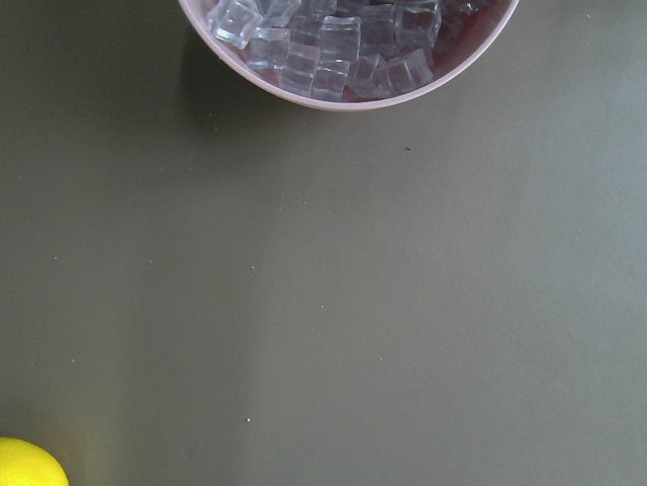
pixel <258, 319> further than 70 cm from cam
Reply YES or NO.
NO
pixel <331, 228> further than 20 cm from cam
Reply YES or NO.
YES
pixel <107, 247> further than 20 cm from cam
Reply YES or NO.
YES
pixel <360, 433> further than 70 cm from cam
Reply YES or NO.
NO
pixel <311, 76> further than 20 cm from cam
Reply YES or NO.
YES
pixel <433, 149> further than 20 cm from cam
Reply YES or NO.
YES
